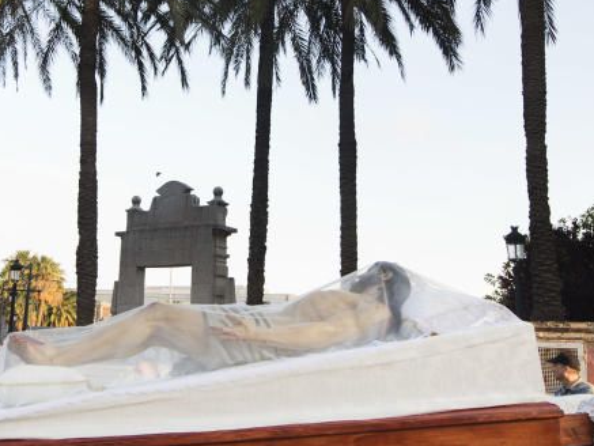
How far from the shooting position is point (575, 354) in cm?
1355

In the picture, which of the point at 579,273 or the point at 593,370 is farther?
the point at 579,273

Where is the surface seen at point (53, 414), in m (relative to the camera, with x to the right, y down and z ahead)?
(-0.65, 0.51, 2.28)

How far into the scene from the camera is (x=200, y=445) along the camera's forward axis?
2.36 meters

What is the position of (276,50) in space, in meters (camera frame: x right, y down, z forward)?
(-0.52, -4.35, 21.26)

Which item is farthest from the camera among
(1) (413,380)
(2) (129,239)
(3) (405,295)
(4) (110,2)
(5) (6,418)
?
(2) (129,239)

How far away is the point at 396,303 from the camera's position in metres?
3.10

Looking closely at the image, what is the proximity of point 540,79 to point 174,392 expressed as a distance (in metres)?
12.9

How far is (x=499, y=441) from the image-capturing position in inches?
102

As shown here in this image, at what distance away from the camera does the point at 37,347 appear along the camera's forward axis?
9.88 feet

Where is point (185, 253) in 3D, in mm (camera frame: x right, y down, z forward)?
(-2799, 752, 21244)

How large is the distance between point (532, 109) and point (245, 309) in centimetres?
1190

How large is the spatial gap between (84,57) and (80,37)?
0.51 meters

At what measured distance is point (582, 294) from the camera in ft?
130

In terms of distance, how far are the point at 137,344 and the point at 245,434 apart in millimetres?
855

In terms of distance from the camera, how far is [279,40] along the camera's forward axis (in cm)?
2135

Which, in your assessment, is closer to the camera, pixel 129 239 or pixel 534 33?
pixel 534 33

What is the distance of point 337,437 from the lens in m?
2.47

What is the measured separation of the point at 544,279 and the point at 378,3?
8527mm

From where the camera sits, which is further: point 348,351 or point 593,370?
point 593,370

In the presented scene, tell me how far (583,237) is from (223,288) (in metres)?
25.4

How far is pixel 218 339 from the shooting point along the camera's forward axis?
307 cm

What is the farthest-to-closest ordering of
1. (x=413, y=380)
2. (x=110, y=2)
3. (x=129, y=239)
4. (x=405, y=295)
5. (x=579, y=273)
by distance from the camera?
(x=579, y=273) > (x=129, y=239) > (x=110, y=2) > (x=405, y=295) > (x=413, y=380)
